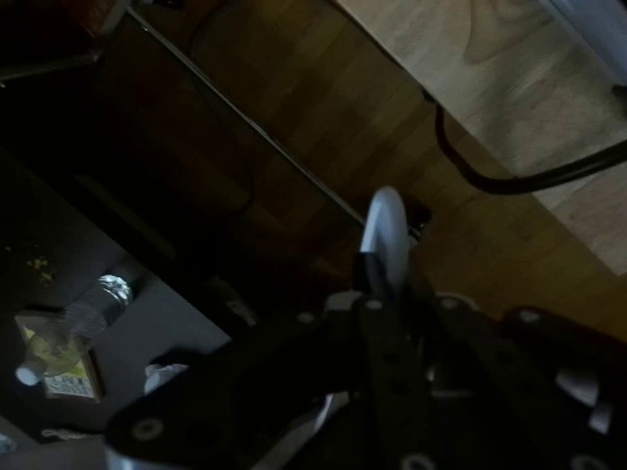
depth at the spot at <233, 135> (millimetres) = 1007
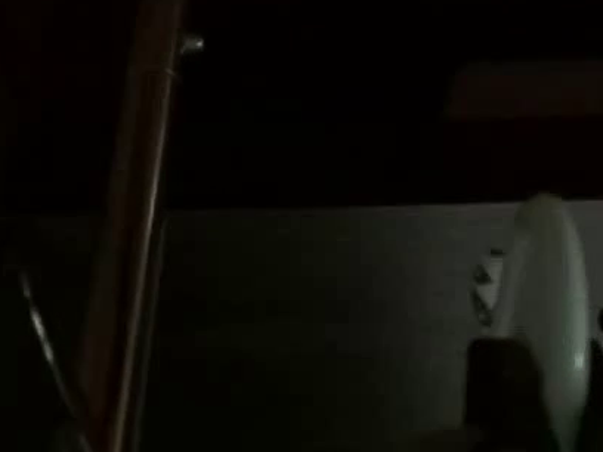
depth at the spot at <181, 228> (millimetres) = 495
